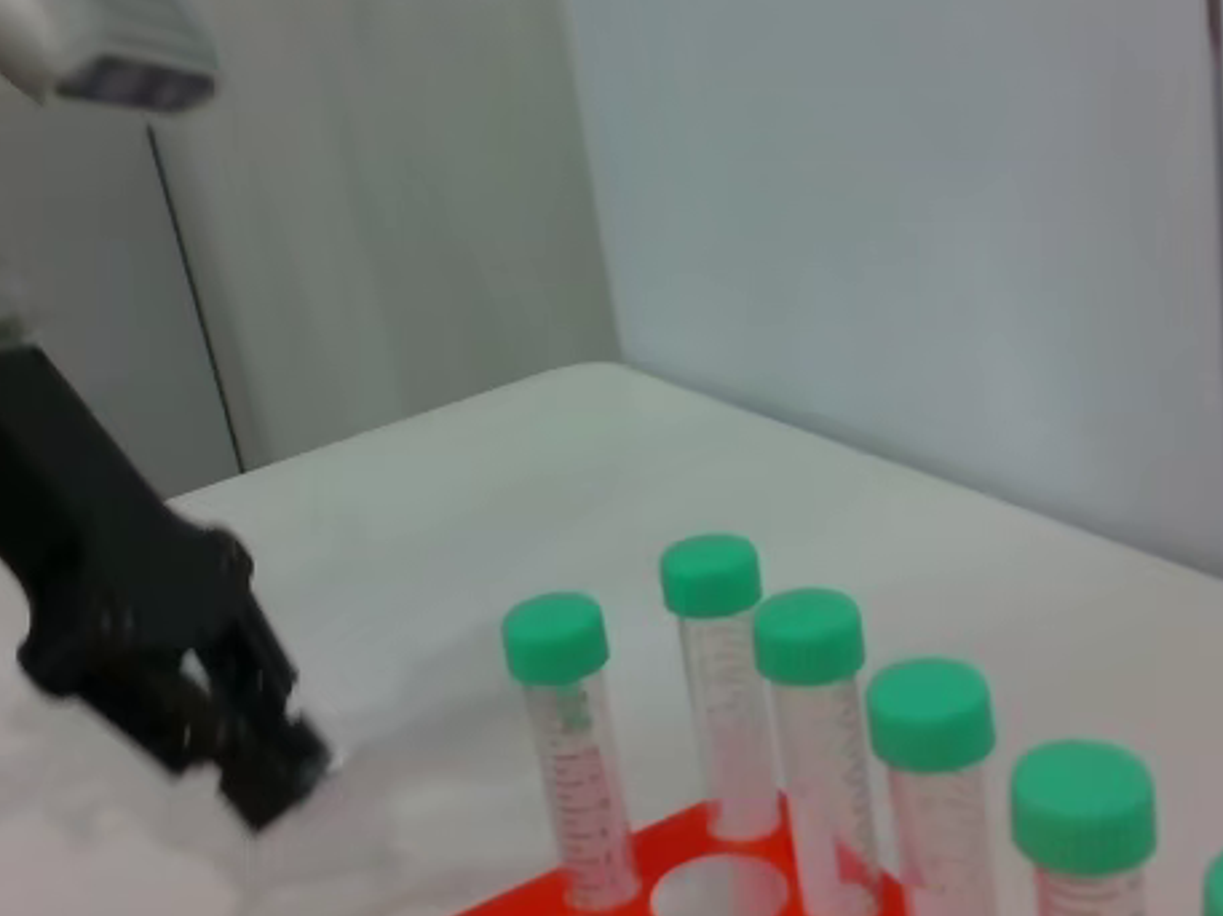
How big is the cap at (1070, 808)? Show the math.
Physical size: about 2.0 cm
Edges: (1012, 808), (1154, 808)
Size in pixels = 1154 - 1012 = 142 px
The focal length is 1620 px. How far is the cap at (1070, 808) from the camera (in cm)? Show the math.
Distance from the camera = focal length * physical size / size in pixels = 1620 * 2.0 / 142 = 22.8 cm
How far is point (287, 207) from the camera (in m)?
1.812
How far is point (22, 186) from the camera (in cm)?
213.0
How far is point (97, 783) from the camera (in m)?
0.567
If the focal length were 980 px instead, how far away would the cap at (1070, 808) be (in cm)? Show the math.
Distance from the camera = focal length * physical size / size in pixels = 980 * 2.0 / 142 = 13.8 cm
